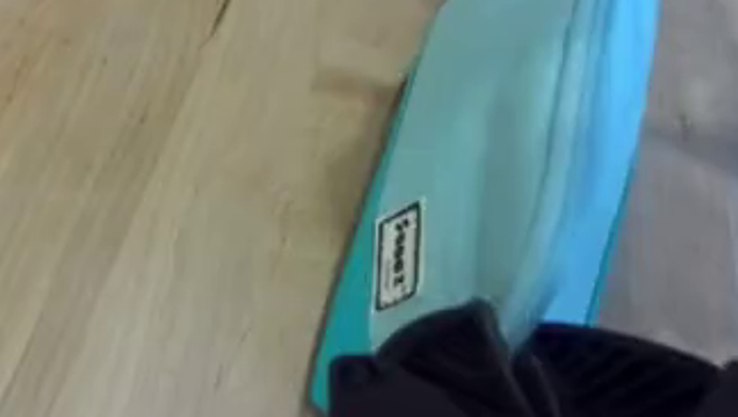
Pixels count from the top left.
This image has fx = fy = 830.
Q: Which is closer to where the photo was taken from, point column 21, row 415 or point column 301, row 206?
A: point column 21, row 415
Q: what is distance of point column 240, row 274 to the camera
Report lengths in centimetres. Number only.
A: 27.6
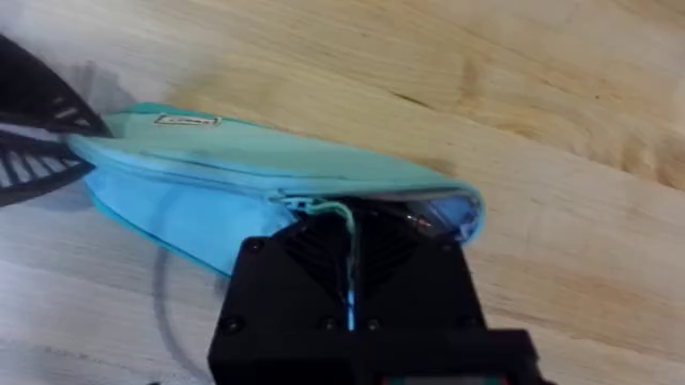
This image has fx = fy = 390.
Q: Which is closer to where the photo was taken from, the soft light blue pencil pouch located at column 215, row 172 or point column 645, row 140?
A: soft light blue pencil pouch located at column 215, row 172
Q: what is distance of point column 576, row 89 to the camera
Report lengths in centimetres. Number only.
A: 31.2
